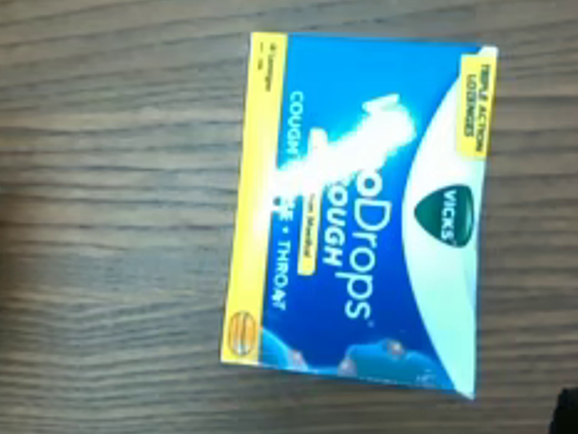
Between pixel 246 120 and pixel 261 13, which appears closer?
pixel 246 120

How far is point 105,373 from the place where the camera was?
302 mm

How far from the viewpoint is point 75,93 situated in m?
0.30

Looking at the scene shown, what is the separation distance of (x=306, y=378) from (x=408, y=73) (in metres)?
0.11

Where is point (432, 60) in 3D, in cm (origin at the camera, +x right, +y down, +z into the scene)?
(4.6, -5.2, 27.3)

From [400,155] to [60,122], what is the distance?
129mm

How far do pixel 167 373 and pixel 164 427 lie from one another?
20 mm

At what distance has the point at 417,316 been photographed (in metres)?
0.27

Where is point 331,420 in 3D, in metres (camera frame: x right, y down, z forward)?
(0.013, 0.072, 0.302)

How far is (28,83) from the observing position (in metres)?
0.30

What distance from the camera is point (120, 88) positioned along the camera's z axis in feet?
0.99

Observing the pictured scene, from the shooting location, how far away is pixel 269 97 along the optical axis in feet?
0.90

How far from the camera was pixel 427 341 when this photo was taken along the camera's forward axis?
0.893ft

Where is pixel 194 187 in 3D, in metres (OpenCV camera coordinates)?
(-0.036, -0.011, 0.303)

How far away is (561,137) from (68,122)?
0.18 metres

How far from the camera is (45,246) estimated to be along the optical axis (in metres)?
0.30

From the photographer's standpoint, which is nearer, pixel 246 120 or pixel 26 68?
pixel 246 120

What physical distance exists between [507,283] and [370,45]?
98 millimetres

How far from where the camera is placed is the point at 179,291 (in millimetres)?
302

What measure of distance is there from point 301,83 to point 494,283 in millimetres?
100

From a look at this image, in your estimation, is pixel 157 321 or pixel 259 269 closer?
pixel 259 269
